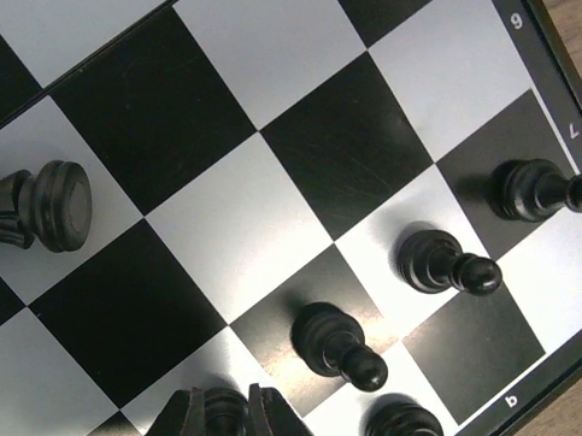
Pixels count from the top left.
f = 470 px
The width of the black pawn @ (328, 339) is 1.5 centimetres.
